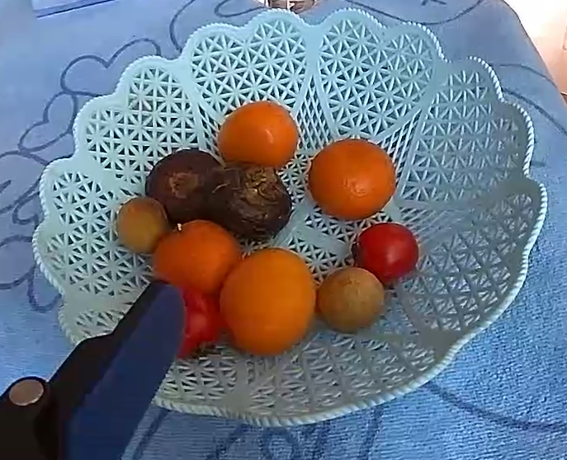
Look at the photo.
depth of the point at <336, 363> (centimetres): 19
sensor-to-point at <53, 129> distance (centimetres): 30
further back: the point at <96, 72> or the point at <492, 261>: point at <96, 72>
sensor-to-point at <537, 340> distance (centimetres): 18
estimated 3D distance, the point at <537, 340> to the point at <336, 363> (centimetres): 8
